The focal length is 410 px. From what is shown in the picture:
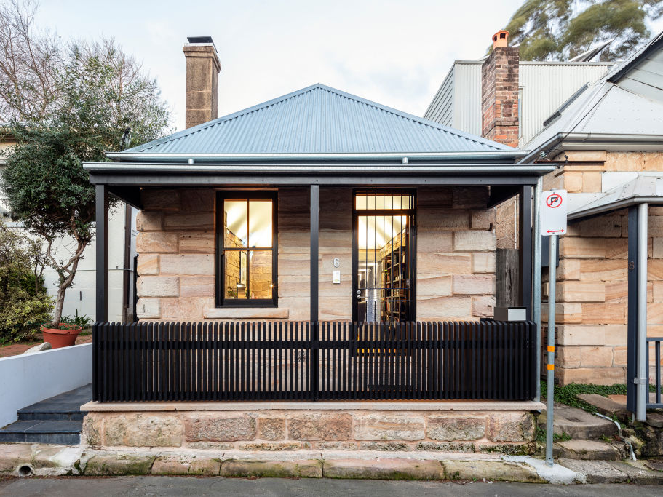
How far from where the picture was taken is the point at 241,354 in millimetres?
5260

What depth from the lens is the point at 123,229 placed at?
1162 centimetres

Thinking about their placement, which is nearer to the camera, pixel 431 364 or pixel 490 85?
pixel 431 364

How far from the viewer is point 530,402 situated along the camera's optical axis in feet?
17.1

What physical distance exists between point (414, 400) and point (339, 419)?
3.22 ft

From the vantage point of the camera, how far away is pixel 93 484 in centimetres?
448

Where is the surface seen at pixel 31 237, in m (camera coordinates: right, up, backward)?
(-8.18, 0.30, -11.09)

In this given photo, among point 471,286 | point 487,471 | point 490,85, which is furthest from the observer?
point 490,85

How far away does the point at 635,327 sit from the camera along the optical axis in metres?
5.28

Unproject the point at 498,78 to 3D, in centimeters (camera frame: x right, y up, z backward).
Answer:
(329, 336, -817)

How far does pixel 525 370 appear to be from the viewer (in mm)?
5277

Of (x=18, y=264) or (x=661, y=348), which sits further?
(x=18, y=264)

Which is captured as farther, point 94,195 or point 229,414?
point 94,195

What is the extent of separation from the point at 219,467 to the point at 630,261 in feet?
18.7

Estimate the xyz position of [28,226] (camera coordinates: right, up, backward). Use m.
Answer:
(-6.64, 0.48, -8.89)

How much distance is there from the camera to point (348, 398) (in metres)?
5.24

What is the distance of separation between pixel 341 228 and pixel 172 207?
280 cm

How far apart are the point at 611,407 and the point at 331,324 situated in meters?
3.97

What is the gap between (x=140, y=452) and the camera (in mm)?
4957

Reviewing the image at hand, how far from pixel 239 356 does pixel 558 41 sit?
2628 cm

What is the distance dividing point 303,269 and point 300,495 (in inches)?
133

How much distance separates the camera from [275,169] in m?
5.41

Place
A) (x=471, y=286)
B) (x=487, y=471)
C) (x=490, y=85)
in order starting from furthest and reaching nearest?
(x=490, y=85) > (x=471, y=286) > (x=487, y=471)
